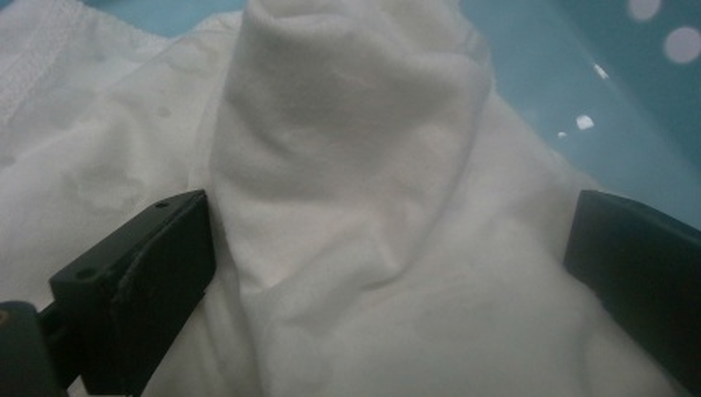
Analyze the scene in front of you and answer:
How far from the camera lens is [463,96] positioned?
8.4 centimetres

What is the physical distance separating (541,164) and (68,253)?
113 mm

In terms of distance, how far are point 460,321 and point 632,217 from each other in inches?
1.59

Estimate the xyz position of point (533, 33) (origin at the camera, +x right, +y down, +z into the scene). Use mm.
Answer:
(59, -53, 116)

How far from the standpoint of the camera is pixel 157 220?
0.234 feet

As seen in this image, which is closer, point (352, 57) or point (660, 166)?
point (352, 57)

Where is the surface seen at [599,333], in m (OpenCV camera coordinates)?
(0.055, 0.030, 0.078)

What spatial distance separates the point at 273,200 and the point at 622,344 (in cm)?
8.2

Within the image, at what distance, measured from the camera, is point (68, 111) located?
0.09 m

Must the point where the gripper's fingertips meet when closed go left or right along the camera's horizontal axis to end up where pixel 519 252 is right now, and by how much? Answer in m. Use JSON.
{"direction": "right", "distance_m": 0.030}

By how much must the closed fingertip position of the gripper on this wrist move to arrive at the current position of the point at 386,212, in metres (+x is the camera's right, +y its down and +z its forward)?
(-0.002, 0.001, -0.029)

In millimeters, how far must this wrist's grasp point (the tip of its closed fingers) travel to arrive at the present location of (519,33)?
72

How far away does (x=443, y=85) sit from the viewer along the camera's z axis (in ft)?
0.27

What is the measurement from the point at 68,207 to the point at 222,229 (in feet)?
0.11

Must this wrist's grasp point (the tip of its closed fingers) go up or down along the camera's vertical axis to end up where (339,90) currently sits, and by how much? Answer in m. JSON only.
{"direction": "up", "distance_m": 0.026}

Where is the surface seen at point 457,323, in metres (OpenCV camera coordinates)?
(0.023, 0.027, 0.078)

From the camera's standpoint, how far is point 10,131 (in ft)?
0.29

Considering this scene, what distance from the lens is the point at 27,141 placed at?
86 millimetres

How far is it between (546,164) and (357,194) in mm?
49

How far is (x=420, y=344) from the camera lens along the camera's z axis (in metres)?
0.08

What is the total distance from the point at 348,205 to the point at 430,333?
0.03 m

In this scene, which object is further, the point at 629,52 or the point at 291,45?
the point at 629,52

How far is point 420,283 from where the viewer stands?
0.265 ft

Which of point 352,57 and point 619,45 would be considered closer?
point 352,57

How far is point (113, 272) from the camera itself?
58 mm
